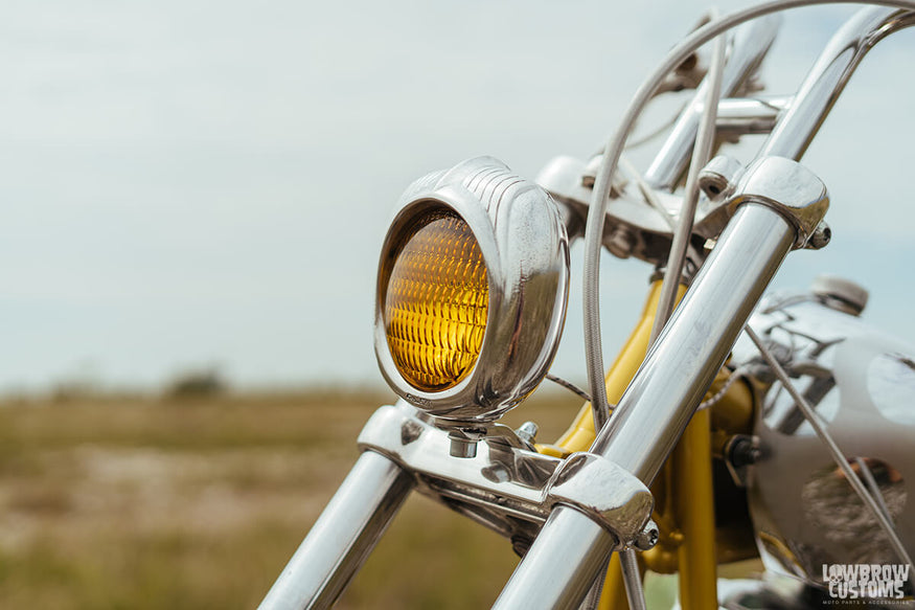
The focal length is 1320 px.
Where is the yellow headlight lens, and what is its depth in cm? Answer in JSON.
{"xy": [437, 302], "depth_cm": 74.9}
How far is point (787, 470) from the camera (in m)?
1.020
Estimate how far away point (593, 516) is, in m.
0.706
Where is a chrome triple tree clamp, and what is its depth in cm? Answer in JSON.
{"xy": [511, 476], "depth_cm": 82.1}
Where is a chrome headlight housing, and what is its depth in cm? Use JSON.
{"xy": [471, 291], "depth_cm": 73.2}
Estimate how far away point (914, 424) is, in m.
1.017
